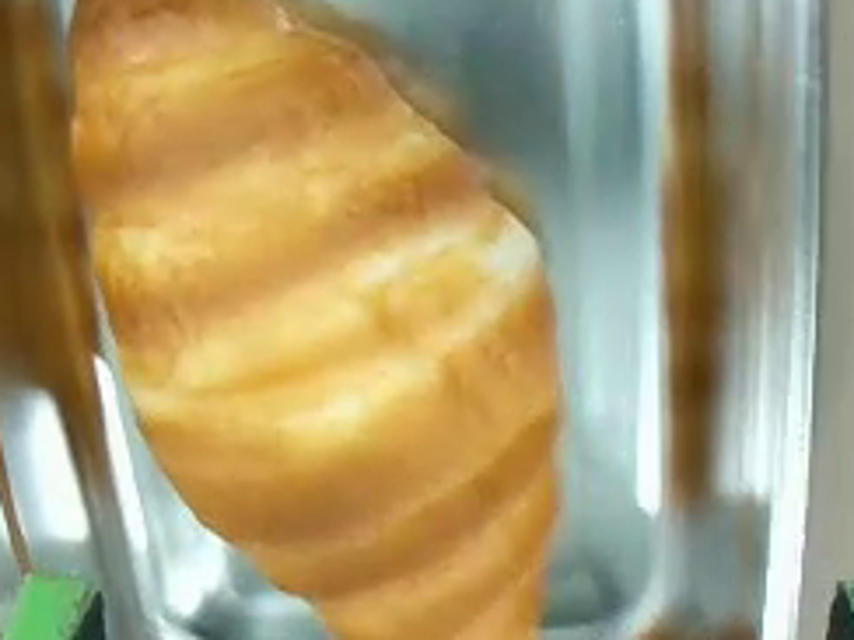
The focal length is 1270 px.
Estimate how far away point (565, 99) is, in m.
0.210
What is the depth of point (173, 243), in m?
0.180
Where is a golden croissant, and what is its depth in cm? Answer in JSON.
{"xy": [323, 281], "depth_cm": 17.8}
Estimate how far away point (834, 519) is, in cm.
24.4
